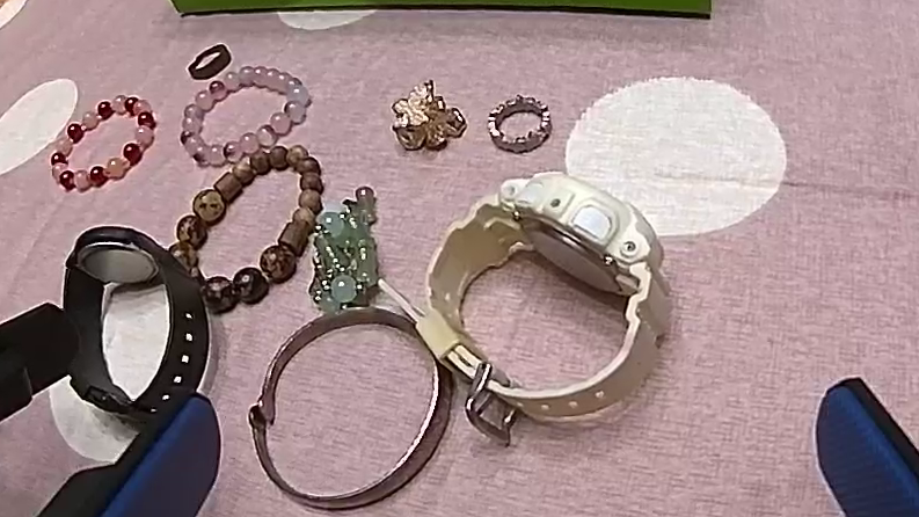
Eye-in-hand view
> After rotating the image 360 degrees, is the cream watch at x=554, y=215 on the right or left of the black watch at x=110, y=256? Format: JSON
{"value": "right"}
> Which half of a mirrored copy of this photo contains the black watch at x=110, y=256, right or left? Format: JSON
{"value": "right"}
